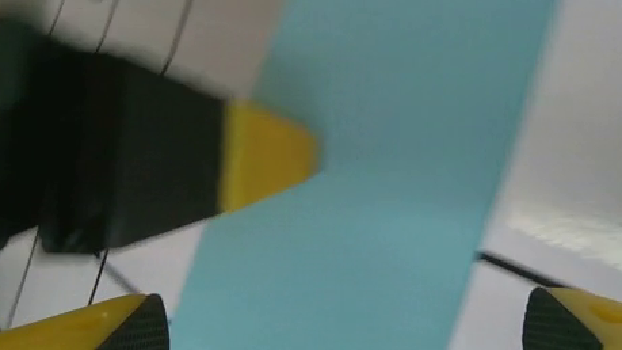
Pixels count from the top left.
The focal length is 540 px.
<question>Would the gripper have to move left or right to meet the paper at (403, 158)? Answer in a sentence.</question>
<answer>It's right for the paper.</answer>
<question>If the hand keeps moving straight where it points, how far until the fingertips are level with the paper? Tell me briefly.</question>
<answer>Something like 95 millimetres.</answer>
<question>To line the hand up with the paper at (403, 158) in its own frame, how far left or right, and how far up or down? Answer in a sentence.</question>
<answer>The gripper should go 22 millimetres to the right and 23 millimetres down.</answer>
